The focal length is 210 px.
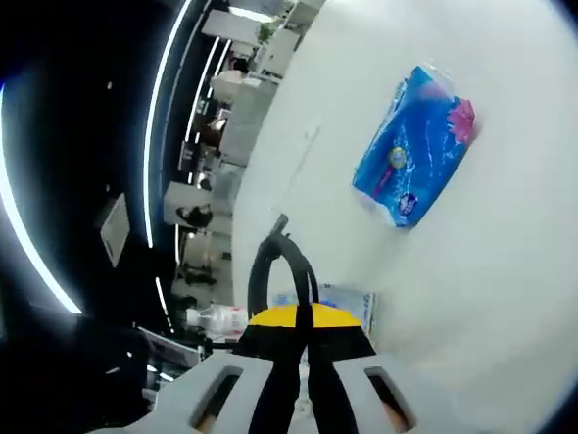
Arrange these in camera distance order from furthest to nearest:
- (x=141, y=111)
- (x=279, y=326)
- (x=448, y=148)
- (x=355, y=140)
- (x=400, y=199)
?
1. (x=141, y=111)
2. (x=355, y=140)
3. (x=400, y=199)
4. (x=448, y=148)
5. (x=279, y=326)

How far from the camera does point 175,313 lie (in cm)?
436.2

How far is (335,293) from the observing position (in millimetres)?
226

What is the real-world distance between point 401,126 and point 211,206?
12.180 ft

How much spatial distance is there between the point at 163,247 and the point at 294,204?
542.9 centimetres

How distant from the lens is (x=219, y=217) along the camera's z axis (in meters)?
3.668

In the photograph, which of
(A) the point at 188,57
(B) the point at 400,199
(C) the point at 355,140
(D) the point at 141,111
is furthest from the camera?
(A) the point at 188,57

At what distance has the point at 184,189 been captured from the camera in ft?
14.923

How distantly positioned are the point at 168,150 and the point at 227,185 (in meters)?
2.856

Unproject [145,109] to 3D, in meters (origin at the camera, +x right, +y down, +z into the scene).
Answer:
(-2.872, -2.078, 2.943)

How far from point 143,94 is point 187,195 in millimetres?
2632

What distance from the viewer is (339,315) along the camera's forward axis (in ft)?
0.295

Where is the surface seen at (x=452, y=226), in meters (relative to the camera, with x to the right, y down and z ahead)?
(0.124, 0.009, 0.123)

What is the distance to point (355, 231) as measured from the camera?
0.762 ft

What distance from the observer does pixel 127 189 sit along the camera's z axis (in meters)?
3.180

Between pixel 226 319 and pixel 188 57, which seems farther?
pixel 188 57

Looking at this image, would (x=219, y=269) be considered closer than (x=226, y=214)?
No

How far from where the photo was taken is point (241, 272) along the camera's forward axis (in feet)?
2.491

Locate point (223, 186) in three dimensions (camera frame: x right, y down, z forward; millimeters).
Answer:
(-1016, -467, 3096)

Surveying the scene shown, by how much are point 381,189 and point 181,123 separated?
5.790m

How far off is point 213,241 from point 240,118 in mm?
3762

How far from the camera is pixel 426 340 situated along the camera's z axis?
0.117m

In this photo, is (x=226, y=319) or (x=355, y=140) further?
(x=226, y=319)
